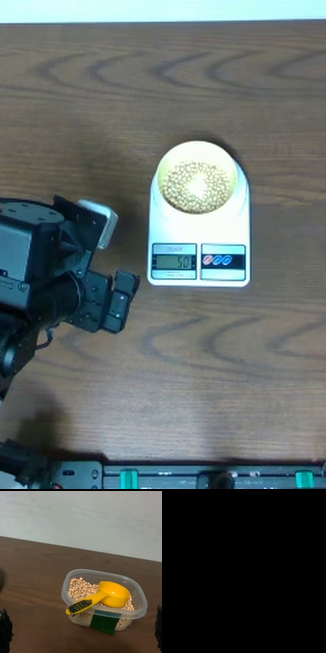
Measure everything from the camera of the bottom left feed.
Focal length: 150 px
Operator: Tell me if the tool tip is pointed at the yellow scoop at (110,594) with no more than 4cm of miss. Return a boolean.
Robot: false
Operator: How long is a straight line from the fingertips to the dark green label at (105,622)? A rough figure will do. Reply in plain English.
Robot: About 19cm.
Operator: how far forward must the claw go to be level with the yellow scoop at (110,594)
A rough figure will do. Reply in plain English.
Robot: Roughly 17cm.
